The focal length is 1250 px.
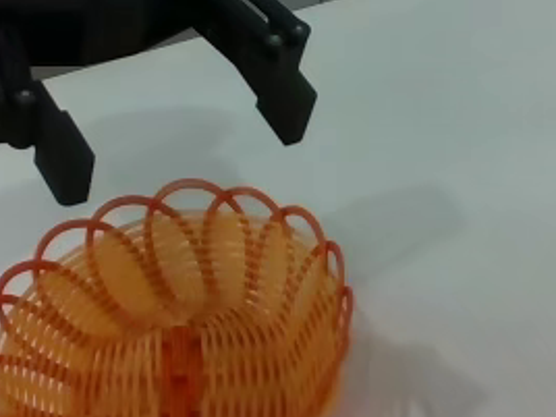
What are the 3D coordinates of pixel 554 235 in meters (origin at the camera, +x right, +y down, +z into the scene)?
(0.119, 0.012, 0.537)

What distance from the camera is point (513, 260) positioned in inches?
20.67

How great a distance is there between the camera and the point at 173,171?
62.3cm

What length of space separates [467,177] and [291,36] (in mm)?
195

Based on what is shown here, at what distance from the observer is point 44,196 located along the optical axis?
617 mm

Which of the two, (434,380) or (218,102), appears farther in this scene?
(218,102)

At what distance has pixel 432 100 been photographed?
652mm

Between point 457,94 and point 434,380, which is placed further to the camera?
point 457,94

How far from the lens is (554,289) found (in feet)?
1.658

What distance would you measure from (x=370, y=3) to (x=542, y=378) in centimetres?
36.3

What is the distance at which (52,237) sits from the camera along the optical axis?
1.814 feet

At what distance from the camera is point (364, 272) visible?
53.0 centimetres

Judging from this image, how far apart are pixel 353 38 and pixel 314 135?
11.5 centimetres

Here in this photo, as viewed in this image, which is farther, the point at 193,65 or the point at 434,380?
the point at 193,65

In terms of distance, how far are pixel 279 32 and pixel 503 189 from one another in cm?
19.5

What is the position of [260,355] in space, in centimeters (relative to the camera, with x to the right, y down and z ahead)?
(-0.7, 5.6, 48.1)

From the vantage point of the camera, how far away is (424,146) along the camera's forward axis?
613mm

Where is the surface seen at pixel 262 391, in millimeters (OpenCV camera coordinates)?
(-6, 66, 463)

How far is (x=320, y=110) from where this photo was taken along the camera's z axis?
65.9cm

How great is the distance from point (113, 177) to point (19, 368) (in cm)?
16.4

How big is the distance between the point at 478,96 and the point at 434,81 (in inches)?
1.17
